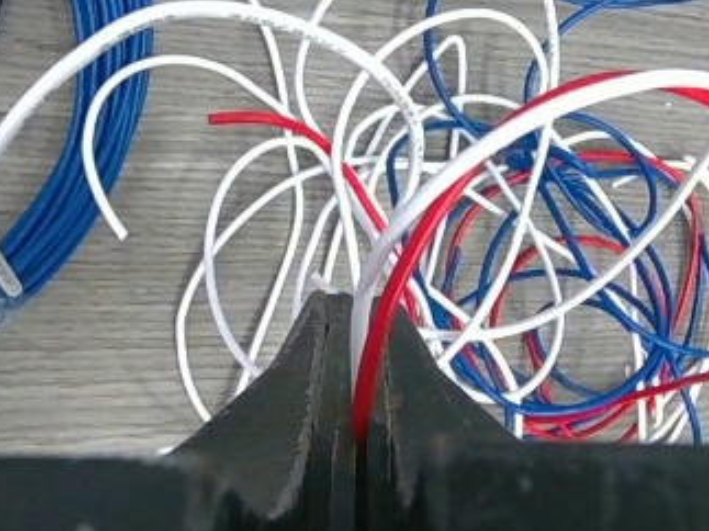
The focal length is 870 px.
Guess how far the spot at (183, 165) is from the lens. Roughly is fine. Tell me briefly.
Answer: The depth is 20 centimeters.
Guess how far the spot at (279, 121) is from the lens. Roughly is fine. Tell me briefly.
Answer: The depth is 20 centimeters.
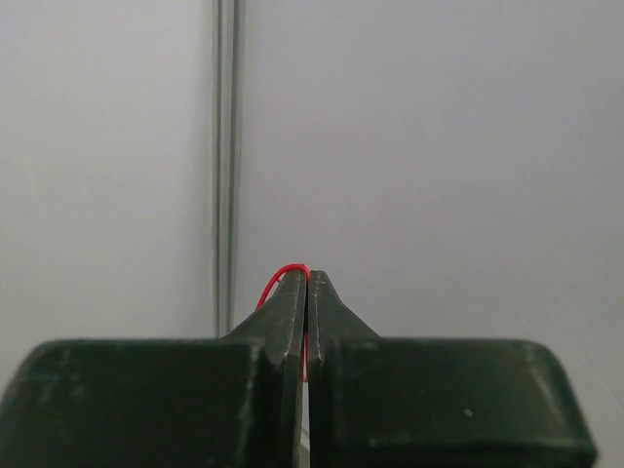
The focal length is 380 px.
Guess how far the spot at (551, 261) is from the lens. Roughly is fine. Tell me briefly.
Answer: The depth is 34 centimeters.
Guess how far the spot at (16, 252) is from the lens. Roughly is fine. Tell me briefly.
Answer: The depth is 42 centimeters.
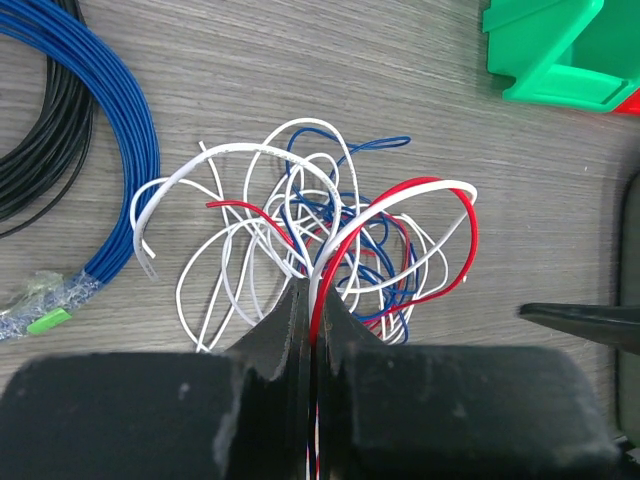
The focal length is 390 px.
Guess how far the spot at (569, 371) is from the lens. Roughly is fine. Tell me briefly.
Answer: The depth is 3 centimeters.
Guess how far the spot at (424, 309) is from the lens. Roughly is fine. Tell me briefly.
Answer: The depth is 28 centimeters.
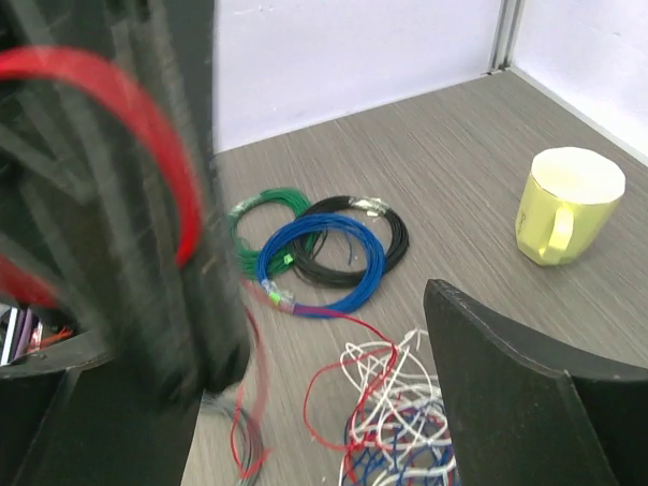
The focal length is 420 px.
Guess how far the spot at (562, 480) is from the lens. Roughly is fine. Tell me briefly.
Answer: The depth is 7 centimeters.
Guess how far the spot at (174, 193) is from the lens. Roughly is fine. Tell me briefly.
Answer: The depth is 7 centimeters.
